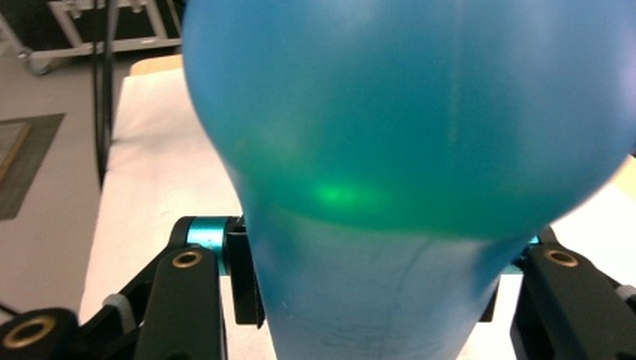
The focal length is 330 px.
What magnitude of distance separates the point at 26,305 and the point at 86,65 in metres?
1.45

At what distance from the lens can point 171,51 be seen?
1.80 m

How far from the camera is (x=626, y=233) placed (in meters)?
0.30

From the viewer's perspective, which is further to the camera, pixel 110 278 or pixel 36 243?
pixel 36 243

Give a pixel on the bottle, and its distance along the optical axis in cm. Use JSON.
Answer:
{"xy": [405, 150], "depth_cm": 4.7}

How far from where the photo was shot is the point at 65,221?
112.0 cm

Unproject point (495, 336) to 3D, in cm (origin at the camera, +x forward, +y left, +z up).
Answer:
(23.5, -12.9, -11.4)

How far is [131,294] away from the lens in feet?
0.23

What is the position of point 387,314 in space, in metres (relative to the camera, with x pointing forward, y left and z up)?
(0.066, -0.014, -0.027)

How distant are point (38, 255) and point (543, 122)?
1.37 metres

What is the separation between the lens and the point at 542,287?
2.51 inches

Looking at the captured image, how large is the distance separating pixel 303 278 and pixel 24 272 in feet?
4.33

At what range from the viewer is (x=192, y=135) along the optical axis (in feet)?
1.27

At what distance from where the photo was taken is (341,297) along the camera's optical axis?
6.3 cm

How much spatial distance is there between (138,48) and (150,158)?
66.66 inches

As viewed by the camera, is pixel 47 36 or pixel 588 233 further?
pixel 47 36

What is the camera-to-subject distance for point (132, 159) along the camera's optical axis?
0.36m

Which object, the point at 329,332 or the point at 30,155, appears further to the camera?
the point at 30,155
